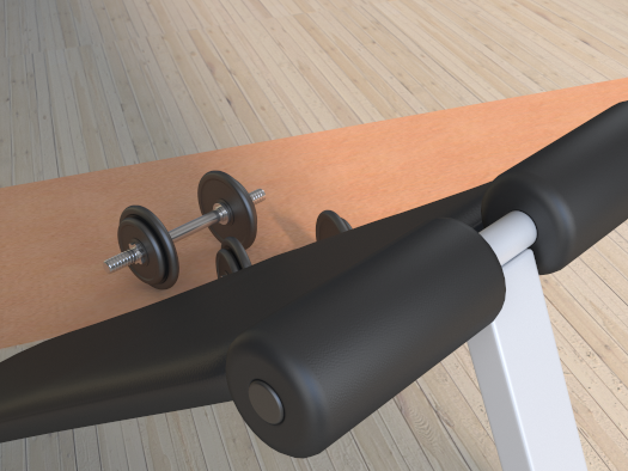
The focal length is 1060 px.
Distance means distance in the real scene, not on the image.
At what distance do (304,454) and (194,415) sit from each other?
118cm

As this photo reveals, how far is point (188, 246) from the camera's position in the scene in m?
2.26

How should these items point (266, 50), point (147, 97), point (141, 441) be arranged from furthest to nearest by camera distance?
point (266, 50) → point (147, 97) → point (141, 441)

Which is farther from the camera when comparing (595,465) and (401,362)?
(595,465)

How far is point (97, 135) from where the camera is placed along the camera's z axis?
2.85 meters

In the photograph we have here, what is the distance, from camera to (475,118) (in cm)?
274

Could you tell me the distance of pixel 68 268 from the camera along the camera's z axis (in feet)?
7.30

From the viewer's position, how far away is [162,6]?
12.8 ft

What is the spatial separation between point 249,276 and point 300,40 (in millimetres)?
2429

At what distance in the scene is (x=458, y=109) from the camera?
281 centimetres

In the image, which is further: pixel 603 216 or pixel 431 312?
pixel 603 216

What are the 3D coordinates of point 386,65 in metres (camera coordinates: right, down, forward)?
(0.22, -0.51, 3.16)

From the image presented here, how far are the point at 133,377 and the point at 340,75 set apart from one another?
2364 millimetres

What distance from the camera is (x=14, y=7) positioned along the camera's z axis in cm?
401

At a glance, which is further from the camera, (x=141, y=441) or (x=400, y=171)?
(x=400, y=171)

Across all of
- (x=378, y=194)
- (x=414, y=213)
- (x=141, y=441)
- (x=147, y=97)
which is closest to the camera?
(x=414, y=213)

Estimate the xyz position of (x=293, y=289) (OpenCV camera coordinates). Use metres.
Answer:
(-0.02, 0.04, 0.83)

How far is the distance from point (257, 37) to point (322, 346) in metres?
2.99

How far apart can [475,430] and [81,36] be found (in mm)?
2442

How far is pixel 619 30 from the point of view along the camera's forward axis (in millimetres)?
3280

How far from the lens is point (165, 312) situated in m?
1.16

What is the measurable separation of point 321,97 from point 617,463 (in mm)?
1648

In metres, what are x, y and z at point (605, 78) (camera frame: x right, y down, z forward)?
(0.82, -0.44, 2.93)
